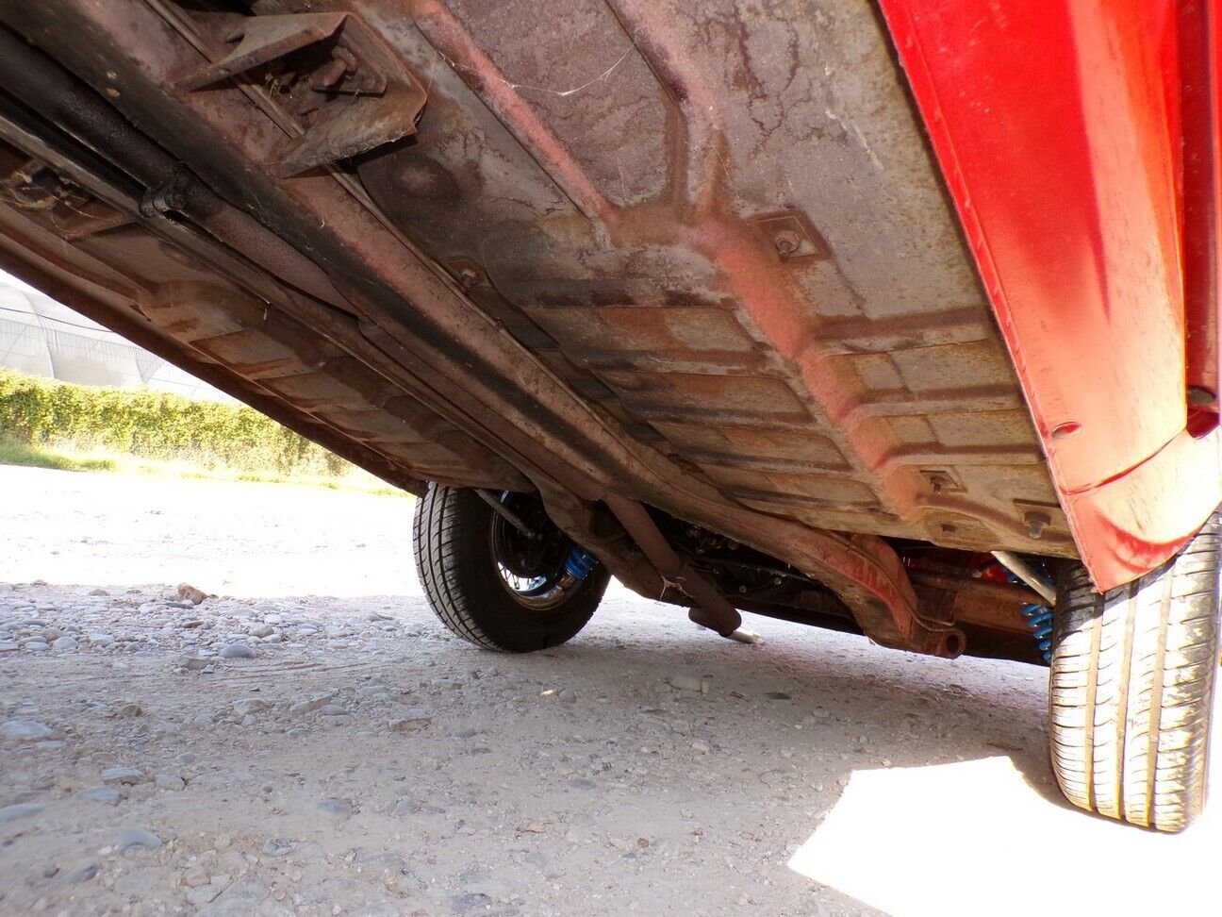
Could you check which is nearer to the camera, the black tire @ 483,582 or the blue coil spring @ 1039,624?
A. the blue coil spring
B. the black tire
A. the blue coil spring
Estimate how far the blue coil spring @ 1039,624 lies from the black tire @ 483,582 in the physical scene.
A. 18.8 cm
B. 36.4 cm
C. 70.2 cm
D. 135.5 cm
D. 135.5 cm
